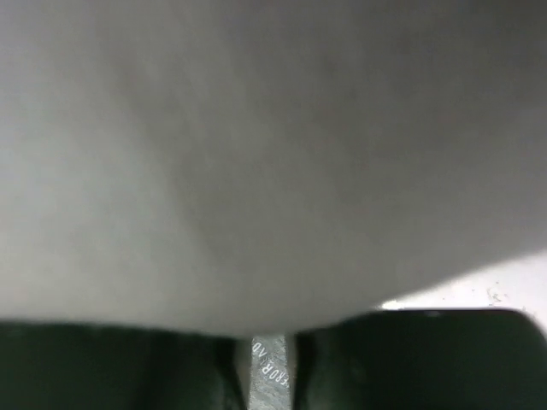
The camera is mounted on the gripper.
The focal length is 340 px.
Point (x=108, y=391) is at a depth of 3.3 centimetres.
Along the camera's viewing axis, point (x=464, y=303) is 14.9 centimetres out.
Going straight from point (x=101, y=387) to point (x=73, y=362) covers 0.4 centimetres.
The camera sees point (x=120, y=377) at a depth of 3.5 centimetres.
Comparing point (x=544, y=289) and point (x=101, y=387), the more distant object is point (x=544, y=289).
In this image, the depth of point (x=73, y=362) is roughly 3.1 centimetres.
